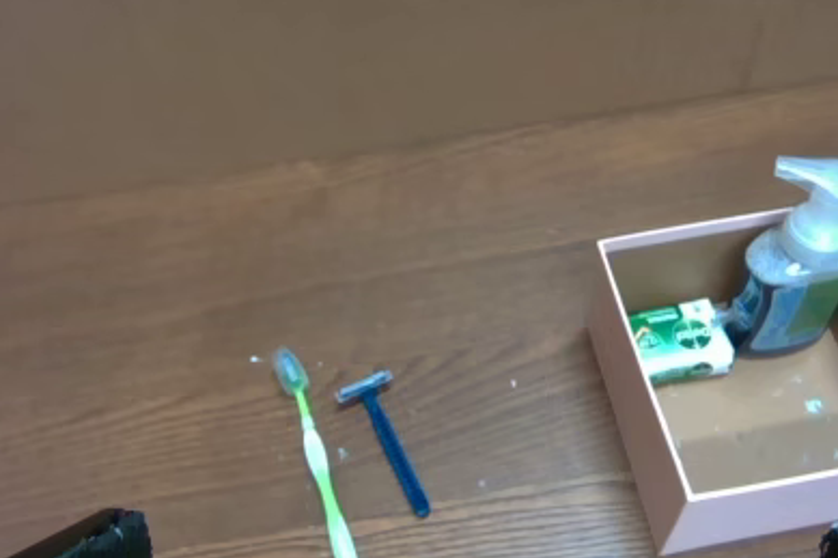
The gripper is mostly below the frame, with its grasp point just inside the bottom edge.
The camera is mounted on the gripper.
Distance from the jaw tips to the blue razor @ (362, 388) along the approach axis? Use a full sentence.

To be level with the blue razor @ (362, 388), the gripper must still advance 37.0 cm.

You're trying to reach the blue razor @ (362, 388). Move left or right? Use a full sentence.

Aligning the TCP with the blue razor @ (362, 388) requires a shift to the left.

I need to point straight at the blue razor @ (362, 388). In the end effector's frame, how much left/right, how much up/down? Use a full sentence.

The sideways and vertical offset from the gripper's axis to the blue razor @ (362, 388) is 8.6 cm to the left and 21.4 cm down.

